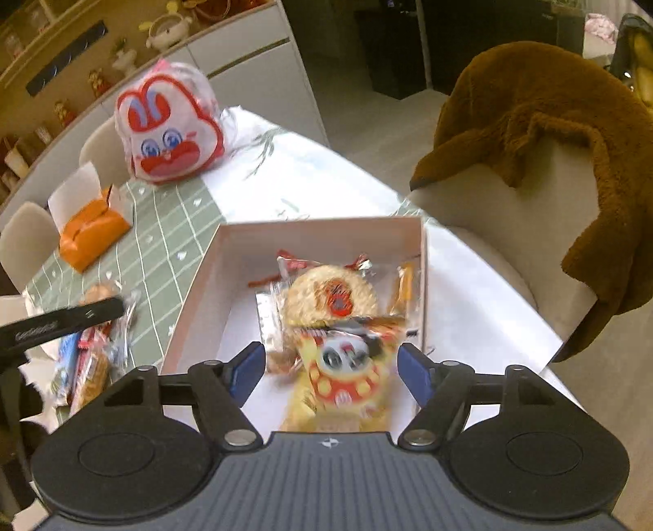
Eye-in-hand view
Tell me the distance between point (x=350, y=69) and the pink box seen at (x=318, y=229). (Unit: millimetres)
The actual distance between point (x=350, y=69) and the pink box seen at (x=318, y=229) is close to 2905 millimetres.
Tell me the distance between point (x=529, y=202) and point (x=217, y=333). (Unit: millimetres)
The actual distance between point (x=529, y=202) and point (x=217, y=333) is close to 539 millimetres.
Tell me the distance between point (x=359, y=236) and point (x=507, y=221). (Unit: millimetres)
The actual distance between point (x=359, y=236) and point (x=507, y=221) is close to 433 millimetres.
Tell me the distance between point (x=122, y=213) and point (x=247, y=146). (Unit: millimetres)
The actual distance between point (x=122, y=213) and point (x=247, y=146) is close to 256 millimetres.
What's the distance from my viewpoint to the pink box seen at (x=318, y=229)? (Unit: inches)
The camera sees the pink box seen at (x=318, y=229) at a depth of 10.3 inches.
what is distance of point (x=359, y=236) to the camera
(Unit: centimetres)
Relative to the camera, point (x=359, y=236) sits at a depth of 25.9 centimetres.
